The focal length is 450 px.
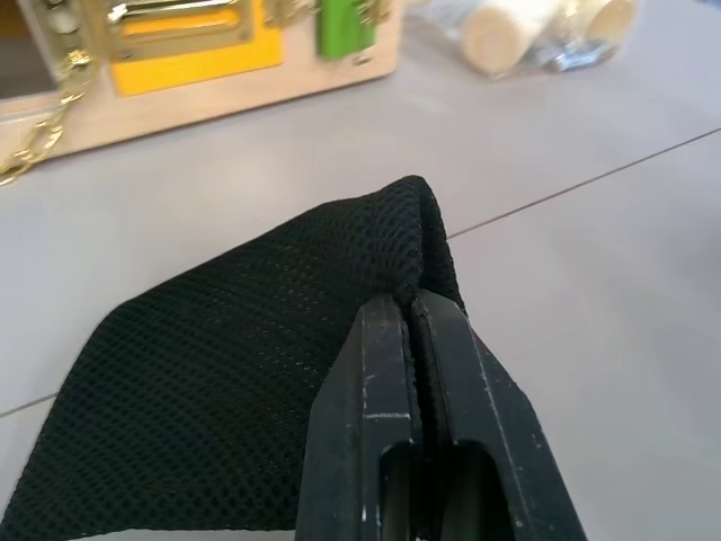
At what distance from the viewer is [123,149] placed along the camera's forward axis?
23.7 centimetres

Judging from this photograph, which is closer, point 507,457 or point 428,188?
point 507,457

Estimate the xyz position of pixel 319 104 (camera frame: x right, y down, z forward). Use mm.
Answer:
(-26, -107, 282)

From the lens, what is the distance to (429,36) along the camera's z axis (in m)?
0.34

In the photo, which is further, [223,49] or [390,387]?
[223,49]

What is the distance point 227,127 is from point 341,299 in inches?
7.45

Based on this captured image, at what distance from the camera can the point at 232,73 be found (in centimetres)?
24.5

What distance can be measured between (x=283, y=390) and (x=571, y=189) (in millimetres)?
221

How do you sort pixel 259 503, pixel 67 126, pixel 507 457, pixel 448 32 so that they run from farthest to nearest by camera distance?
pixel 448 32
pixel 67 126
pixel 259 503
pixel 507 457

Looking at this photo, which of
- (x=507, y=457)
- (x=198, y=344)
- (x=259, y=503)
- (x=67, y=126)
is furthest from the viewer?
(x=67, y=126)

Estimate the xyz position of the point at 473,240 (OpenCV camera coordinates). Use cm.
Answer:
(5.7, -1.6, 22.5)

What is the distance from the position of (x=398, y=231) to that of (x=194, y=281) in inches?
2.98

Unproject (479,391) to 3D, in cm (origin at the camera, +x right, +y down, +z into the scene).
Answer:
(1.7, 1.7, 6.3)

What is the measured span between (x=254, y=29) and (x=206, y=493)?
0.741 feet

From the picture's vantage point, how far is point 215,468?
0.10 m

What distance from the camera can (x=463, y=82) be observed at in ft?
1.05

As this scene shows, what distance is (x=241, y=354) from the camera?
0.12 m

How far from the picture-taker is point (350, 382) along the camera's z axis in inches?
2.54

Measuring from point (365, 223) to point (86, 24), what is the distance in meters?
0.17

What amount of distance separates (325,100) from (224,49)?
0.237 ft

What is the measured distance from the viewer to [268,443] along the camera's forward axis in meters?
0.10

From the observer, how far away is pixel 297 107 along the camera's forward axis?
27.8 cm

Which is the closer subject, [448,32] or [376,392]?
[376,392]
